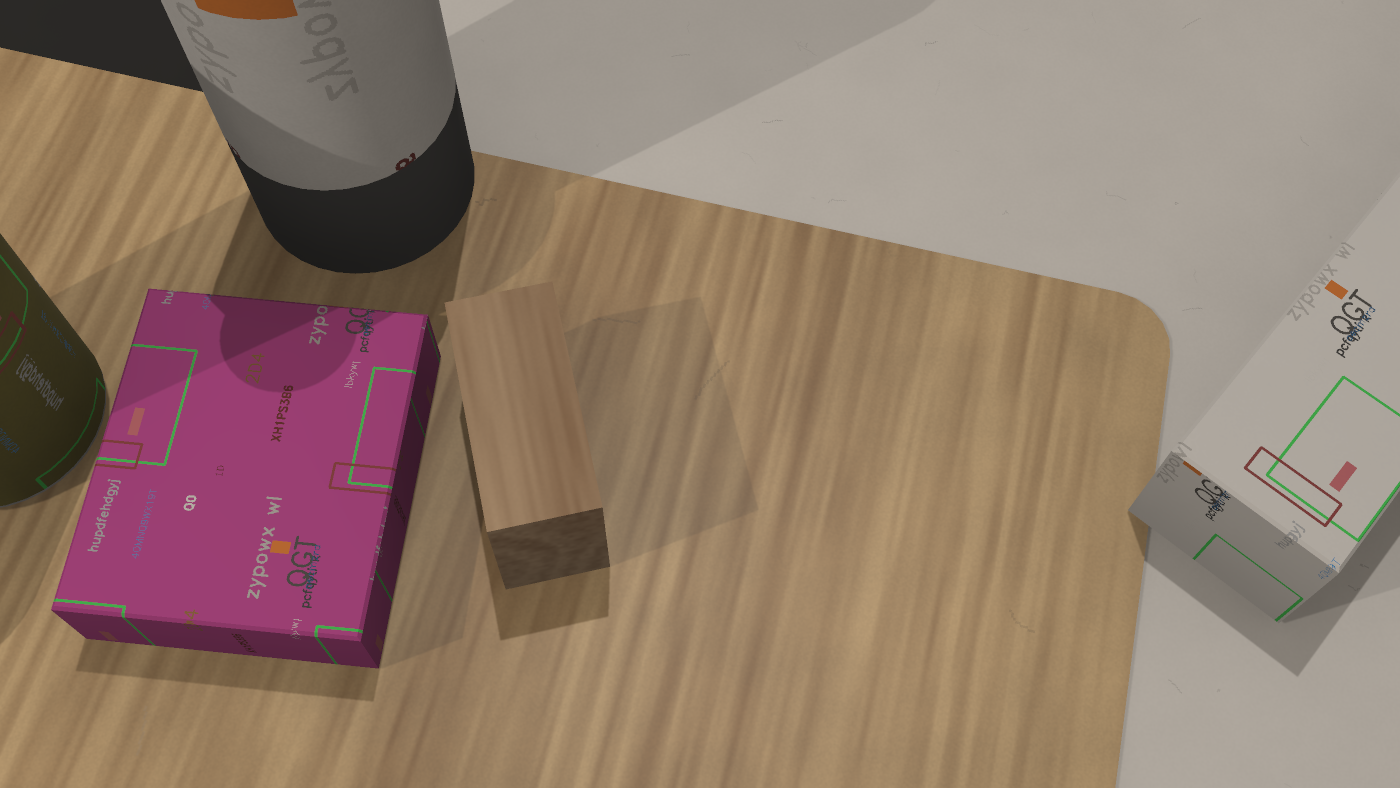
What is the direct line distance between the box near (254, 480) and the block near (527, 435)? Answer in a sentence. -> distance from the box near (254, 480) to the block near (527, 435) is roughly 6.7 centimetres
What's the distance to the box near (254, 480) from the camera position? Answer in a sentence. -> The camera sees the box near (254, 480) at a depth of 34.8 centimetres.
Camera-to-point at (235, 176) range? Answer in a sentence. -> Seen from the camera, the point at (235, 176) lies at a depth of 41.3 centimetres.
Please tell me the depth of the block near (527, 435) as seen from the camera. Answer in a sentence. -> The distance between the lens and the block near (527, 435) is 33.7 centimetres.
